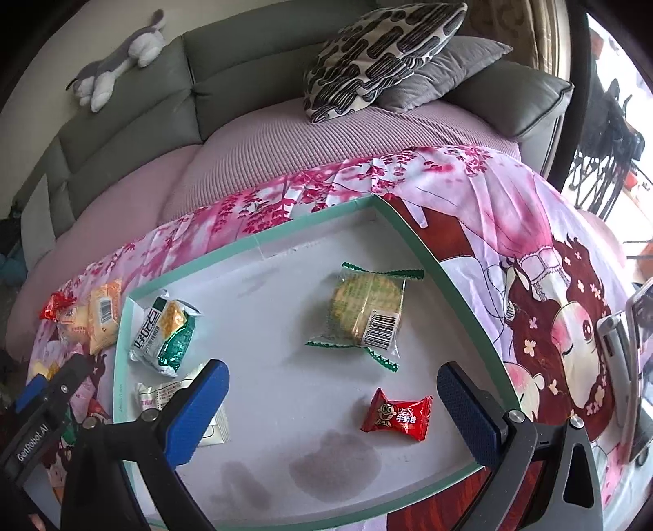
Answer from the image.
1. How far from the camera would you say the white-green cracker pack at (163, 334) is? Roughly is fine.
0.17m
2. Give me the direct distance from the white-green cracker pack at (163, 334) to the small red candy at (396, 414). Roughly is fine.
0.19m
3. What's nearer the camera in this picture, the pale pack at (155, 398) or the small red candy at (396, 414)?
the small red candy
4. From the viewpoint of this shot, is the spot at pixel (306, 235) under 0.3m away?
yes
5. What's the depth to the spot at pixel (195, 187)? Roughly is fine.
0.39m
